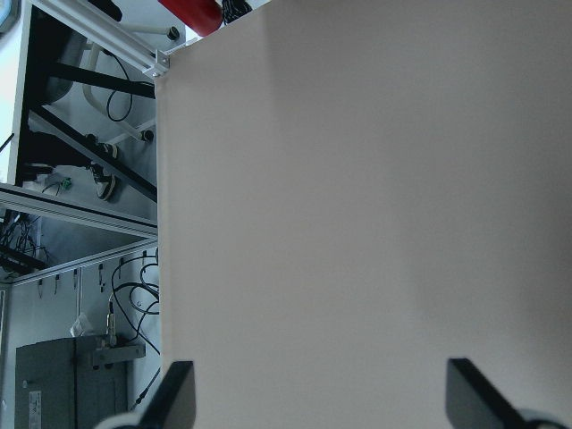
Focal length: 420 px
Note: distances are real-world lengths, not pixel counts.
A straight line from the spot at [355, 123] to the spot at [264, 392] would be 0.338 m long.
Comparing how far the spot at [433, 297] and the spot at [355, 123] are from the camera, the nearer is the spot at [433, 297].
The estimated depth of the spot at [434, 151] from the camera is 0.444 m.
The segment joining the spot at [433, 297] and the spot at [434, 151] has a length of 0.153 m.
